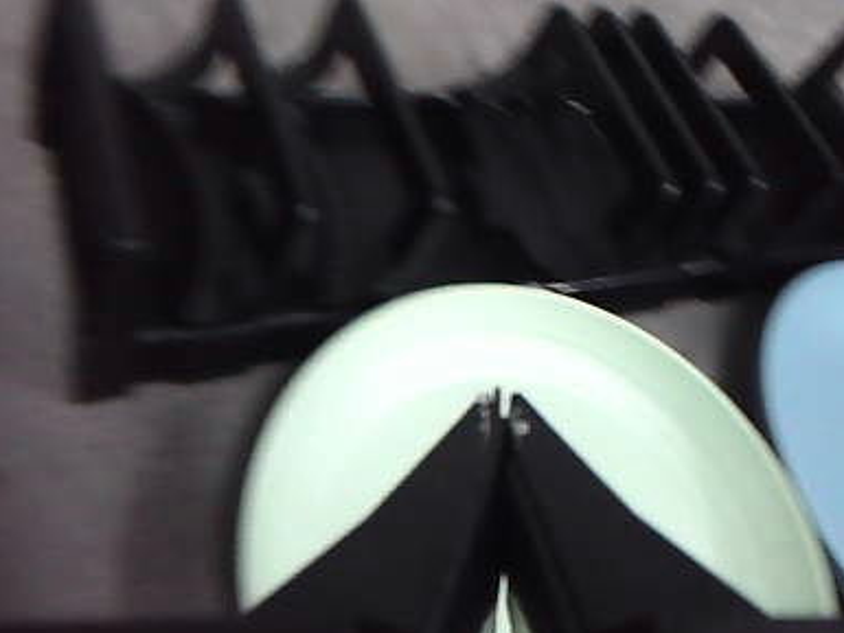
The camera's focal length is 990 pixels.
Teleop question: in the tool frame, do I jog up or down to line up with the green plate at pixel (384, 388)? It's down in the gripper's frame.
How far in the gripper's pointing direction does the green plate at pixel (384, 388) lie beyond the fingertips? Looks like 0.188 meters.
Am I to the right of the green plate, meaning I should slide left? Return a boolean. True
